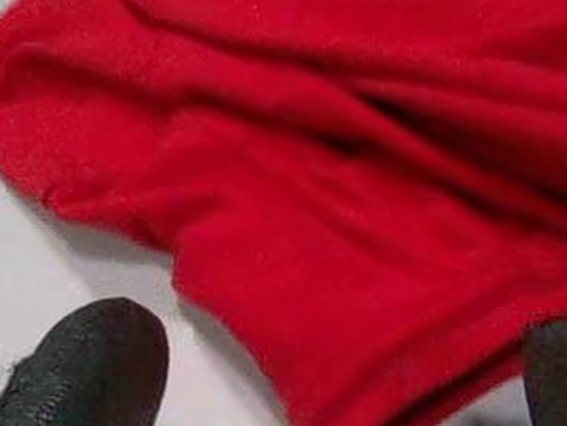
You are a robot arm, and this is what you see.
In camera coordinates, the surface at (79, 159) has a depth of 23.7 cm.
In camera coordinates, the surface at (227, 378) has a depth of 15.7 cm.
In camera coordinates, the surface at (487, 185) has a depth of 14.6 cm.
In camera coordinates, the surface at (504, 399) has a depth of 12.5 cm.
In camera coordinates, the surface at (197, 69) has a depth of 21.1 cm.
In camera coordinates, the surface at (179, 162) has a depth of 19.5 cm.
